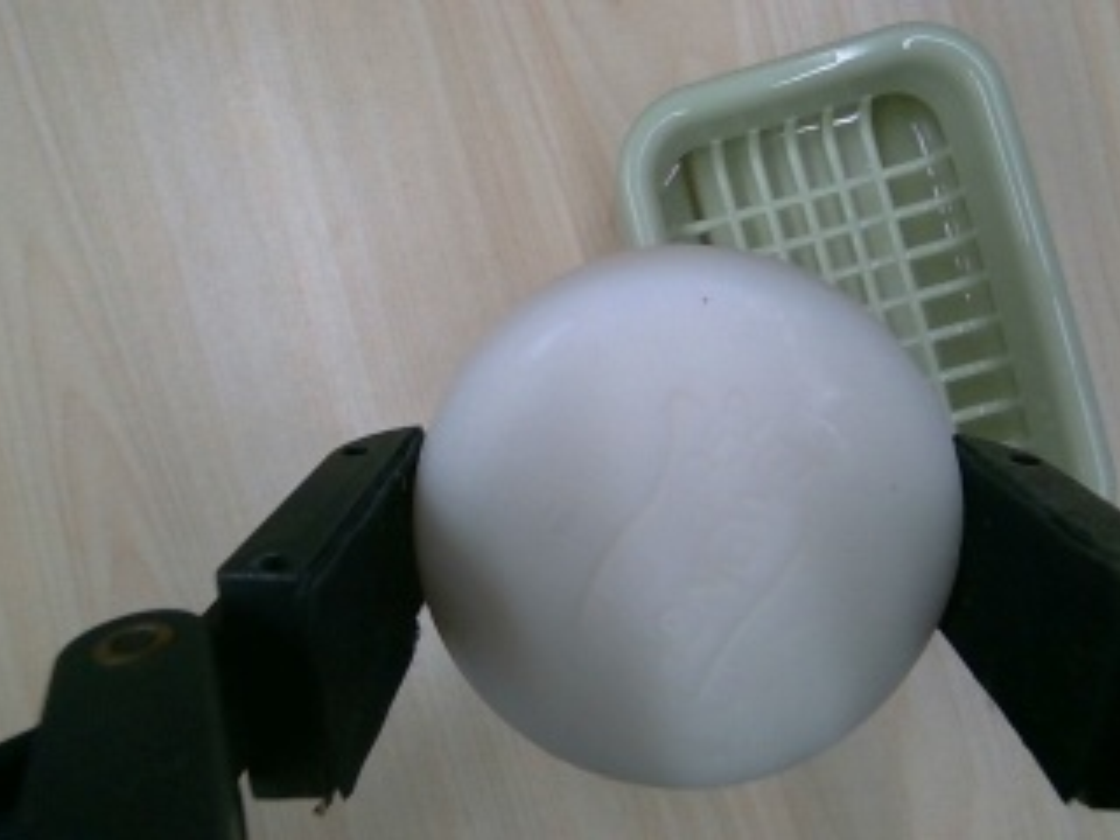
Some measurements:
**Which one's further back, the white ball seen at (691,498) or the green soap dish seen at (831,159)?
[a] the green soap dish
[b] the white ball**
[a]

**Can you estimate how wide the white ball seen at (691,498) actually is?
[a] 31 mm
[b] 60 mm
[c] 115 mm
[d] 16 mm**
[b]

